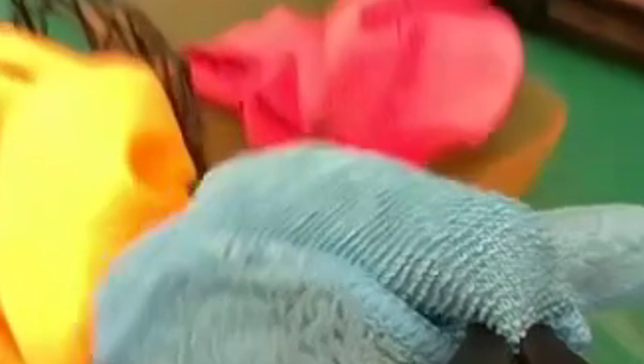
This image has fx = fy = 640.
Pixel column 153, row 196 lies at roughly 9.8 in from the camera.
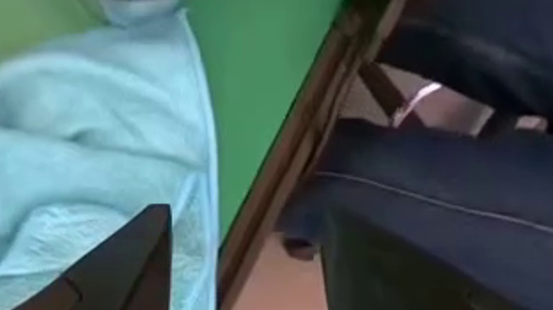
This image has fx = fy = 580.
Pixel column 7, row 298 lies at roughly 9.8 in from the camera.
